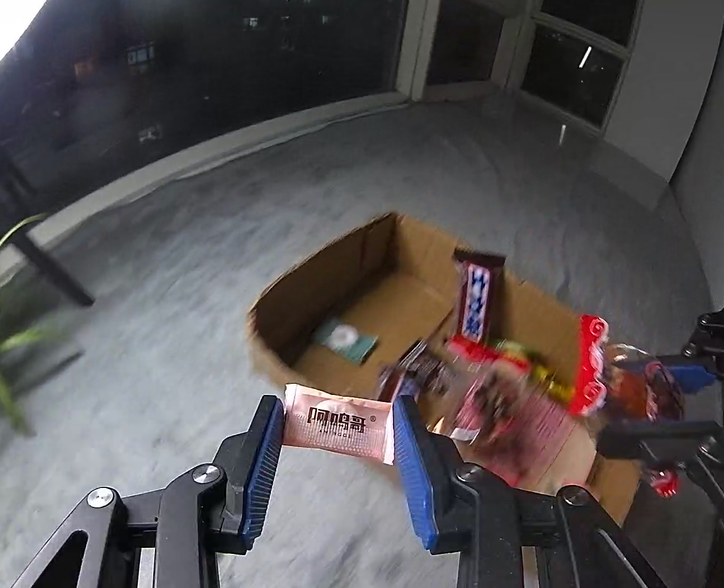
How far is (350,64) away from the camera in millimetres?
609

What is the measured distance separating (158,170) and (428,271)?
14.57 inches

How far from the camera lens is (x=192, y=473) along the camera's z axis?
0.235ft

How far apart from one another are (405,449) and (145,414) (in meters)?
0.201

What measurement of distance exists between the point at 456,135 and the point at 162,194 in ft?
1.773

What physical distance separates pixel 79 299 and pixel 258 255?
0.180 metres

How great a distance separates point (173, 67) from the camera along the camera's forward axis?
0.354m

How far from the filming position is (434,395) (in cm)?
24.7

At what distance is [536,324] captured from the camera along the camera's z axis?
0.879 ft

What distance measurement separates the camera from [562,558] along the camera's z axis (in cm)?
4.9

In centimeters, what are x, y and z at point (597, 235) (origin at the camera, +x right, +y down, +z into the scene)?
(36.6, -9.4, 47.2)

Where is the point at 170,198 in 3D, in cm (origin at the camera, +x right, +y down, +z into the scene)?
(-23.1, -12.0, 38.8)

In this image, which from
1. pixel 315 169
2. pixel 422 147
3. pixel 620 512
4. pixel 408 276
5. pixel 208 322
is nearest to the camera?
pixel 620 512

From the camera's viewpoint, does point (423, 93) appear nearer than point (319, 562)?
No

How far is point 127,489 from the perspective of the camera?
0.557 feet

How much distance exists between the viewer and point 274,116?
54.6cm

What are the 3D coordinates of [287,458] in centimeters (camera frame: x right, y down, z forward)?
(-4.6, 10.3, 20.7)

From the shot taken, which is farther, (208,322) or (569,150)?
(569,150)

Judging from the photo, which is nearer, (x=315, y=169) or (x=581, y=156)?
(x=315, y=169)

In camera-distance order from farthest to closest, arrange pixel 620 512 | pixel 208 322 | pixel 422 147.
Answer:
1. pixel 422 147
2. pixel 208 322
3. pixel 620 512

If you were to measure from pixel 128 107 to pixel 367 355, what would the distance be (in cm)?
41.0

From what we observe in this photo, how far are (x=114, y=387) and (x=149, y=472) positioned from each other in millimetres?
75

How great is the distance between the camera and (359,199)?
1.387 feet
